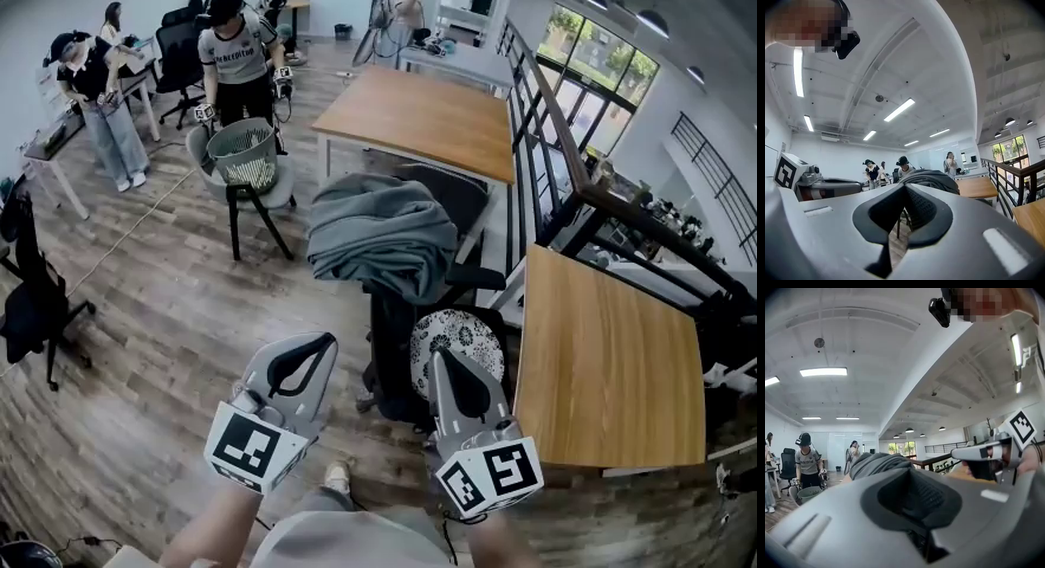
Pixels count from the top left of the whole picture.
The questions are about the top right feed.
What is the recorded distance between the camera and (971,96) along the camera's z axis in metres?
2.642

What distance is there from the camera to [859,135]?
4.388 m

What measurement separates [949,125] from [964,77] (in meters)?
3.390

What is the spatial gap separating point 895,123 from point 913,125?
109.1 centimetres

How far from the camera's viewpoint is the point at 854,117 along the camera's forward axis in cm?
335.4

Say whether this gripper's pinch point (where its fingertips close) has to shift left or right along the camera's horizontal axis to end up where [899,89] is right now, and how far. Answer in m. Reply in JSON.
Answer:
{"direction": "left", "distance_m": 0.178}

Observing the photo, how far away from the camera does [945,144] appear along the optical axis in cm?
485.0

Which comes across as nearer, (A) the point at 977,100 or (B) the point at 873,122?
(A) the point at 977,100

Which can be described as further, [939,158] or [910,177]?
[939,158]

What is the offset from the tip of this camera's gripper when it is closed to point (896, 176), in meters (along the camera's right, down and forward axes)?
(-0.344, 1.576, 3.353)

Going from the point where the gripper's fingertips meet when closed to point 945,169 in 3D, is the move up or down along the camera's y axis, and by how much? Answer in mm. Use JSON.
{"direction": "down", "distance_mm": 891}

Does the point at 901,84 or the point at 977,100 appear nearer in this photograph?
the point at 977,100

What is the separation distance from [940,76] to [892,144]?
15.394 feet

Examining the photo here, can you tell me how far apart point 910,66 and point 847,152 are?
5.008 m

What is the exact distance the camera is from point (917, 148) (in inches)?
241.52

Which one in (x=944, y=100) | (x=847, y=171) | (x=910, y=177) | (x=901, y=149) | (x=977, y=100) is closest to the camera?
(x=910, y=177)

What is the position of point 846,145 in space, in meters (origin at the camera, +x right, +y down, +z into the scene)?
(-3.434, 0.294, 4.248)

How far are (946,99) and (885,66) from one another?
2.551 m

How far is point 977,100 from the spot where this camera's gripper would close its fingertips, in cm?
176.8

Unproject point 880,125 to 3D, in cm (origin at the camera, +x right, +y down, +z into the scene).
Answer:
(-130.1, -80.6, 429.5)

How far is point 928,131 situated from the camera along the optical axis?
5696mm

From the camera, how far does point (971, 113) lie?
3.595 m

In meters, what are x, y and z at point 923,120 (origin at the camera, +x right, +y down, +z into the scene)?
(1.037, -1.071, 4.428)

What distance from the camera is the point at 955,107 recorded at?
343.2cm

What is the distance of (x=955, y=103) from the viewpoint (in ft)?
10.547

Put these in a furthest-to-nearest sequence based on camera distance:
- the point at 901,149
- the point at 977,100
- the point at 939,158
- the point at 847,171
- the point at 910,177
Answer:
the point at 901,149
the point at 939,158
the point at 847,171
the point at 977,100
the point at 910,177

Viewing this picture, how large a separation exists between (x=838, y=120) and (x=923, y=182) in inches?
169.32
